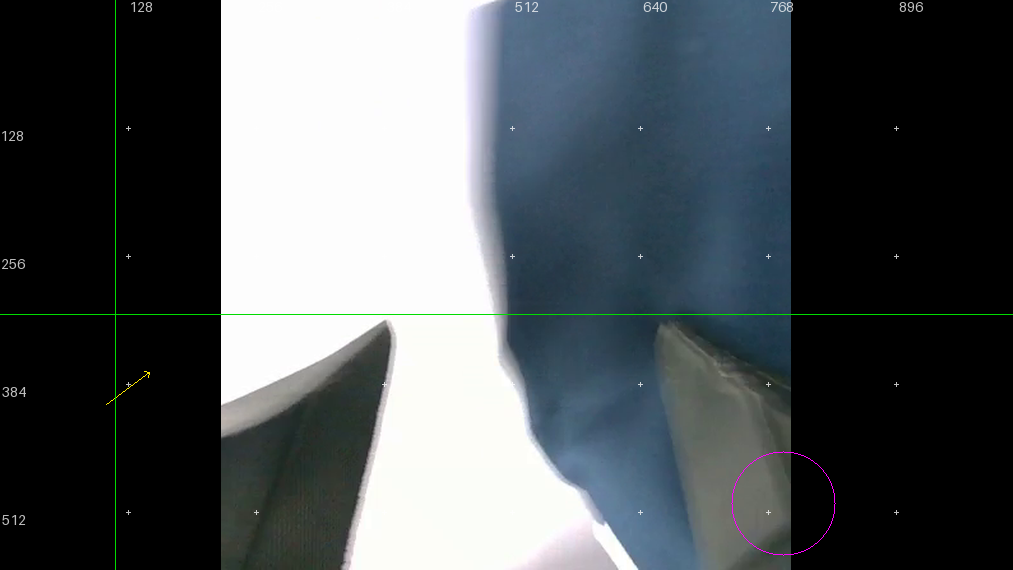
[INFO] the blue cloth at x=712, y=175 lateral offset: right by 0.04m
